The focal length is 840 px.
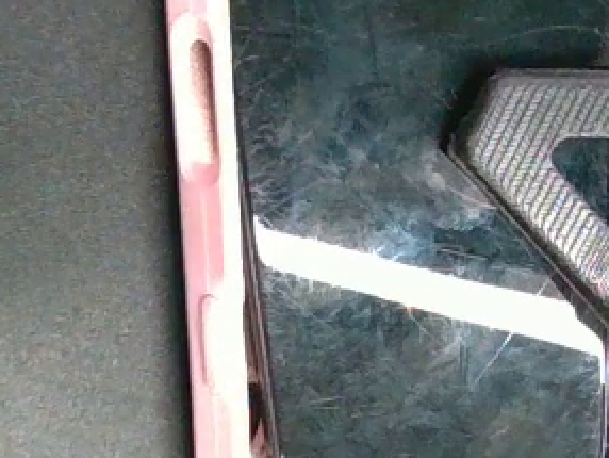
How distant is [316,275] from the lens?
0.145 metres

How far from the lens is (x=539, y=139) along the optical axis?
143 mm

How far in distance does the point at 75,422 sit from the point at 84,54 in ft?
0.184

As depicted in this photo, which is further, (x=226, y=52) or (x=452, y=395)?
(x=452, y=395)

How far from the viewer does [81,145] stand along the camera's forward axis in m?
0.120

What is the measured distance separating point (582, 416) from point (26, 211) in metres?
0.119

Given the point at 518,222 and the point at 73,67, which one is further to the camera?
the point at 518,222

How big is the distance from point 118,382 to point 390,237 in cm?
5.3

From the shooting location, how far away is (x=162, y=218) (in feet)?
0.452

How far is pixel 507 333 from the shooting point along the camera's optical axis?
16.2cm

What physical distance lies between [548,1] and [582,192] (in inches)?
1.33

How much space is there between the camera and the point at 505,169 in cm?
14.4

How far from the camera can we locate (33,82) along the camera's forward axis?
11.1 centimetres

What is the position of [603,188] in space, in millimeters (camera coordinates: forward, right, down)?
(154, 52, -7)

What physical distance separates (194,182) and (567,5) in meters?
0.070

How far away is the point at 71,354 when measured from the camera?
0.124 m

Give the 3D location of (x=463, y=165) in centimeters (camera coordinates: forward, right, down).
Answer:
(14.7, 2.7, -1.1)

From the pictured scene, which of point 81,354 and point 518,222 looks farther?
point 518,222

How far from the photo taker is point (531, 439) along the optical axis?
0.170m

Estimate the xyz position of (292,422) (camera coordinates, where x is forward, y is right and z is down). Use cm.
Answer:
(15.1, -0.2, 3.5)

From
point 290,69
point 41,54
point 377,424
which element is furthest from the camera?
point 377,424

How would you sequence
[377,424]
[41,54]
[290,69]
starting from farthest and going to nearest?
[377,424] → [290,69] → [41,54]
